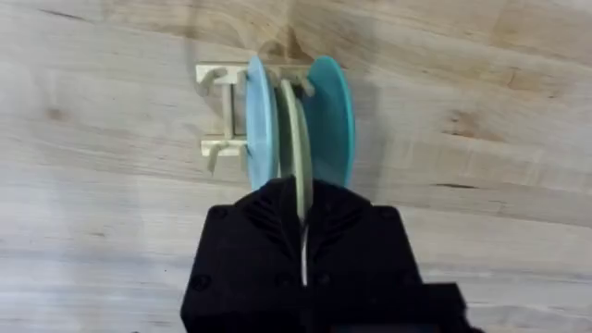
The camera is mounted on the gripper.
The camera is 31.2 centimeters above the table.
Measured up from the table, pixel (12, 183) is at 0.0 centimeters.
